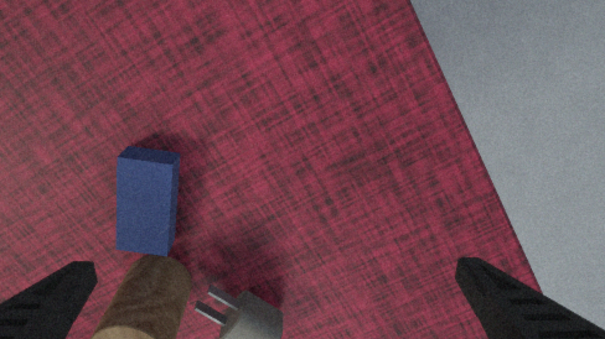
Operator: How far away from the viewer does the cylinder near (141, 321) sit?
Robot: ~19.2 centimetres.
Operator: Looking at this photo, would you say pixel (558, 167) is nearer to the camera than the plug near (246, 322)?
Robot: No.
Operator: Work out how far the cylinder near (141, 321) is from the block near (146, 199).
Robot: ~5.3 centimetres.
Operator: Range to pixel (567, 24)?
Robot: ~85.4 centimetres.
